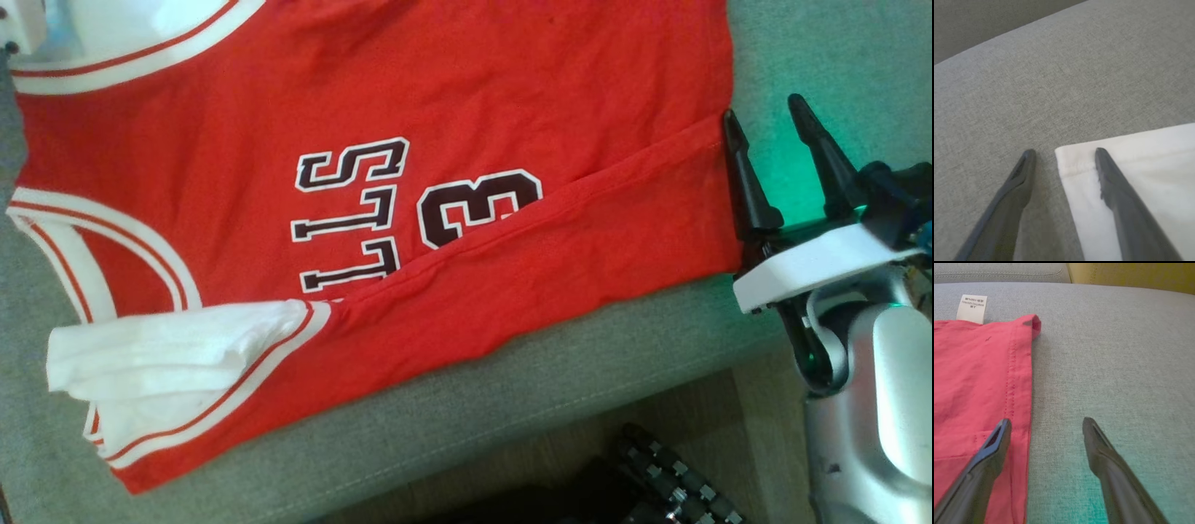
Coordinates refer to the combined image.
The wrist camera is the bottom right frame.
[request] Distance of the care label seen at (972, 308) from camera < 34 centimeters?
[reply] yes
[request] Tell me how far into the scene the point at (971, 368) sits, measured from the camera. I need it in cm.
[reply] ~14.5 centimeters
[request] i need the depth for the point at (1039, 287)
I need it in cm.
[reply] ~25.5 centimeters
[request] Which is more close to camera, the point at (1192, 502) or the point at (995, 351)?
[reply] the point at (1192, 502)
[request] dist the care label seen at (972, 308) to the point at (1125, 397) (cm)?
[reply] ~18.6 centimeters
